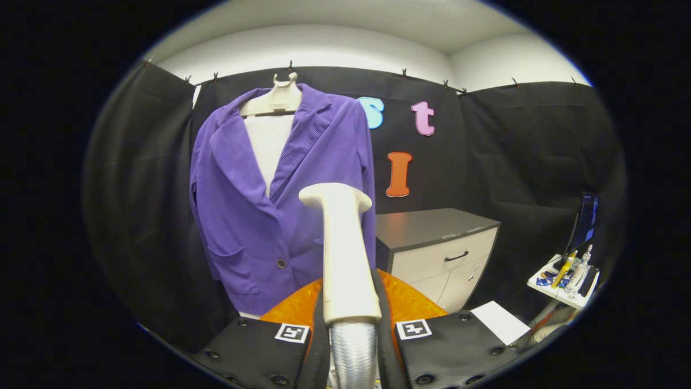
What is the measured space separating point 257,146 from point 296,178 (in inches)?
5.19

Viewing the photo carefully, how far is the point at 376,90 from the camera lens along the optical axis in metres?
1.127

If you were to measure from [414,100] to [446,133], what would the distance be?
0.385m

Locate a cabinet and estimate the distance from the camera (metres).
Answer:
(442, 245), 0.522 metres

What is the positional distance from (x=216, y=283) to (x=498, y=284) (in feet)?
7.001

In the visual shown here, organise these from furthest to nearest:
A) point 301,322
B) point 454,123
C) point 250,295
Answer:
point 454,123
point 250,295
point 301,322

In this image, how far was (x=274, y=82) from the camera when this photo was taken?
0.399 meters

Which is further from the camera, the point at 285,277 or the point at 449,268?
the point at 449,268

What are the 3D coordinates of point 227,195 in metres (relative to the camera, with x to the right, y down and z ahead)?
(-0.262, 0.001, 0.362)

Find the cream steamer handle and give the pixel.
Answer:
(346, 256)

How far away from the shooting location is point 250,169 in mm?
371

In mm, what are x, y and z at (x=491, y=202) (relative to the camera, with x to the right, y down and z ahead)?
(1110, 57, 1121)

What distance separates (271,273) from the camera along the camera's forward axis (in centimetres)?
36.5

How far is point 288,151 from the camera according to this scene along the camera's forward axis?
385 mm

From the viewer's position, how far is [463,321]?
5.3 cm

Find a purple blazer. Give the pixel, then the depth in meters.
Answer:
(251, 216), 0.371 meters

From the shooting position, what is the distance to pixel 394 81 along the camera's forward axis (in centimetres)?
115.3

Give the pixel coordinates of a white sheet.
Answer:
(502,322)

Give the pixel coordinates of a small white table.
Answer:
[575, 302]

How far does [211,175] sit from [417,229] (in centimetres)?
63.1

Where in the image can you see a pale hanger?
[274, 100]

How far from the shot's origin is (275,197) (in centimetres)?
38.3

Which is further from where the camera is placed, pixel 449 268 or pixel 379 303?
pixel 449 268
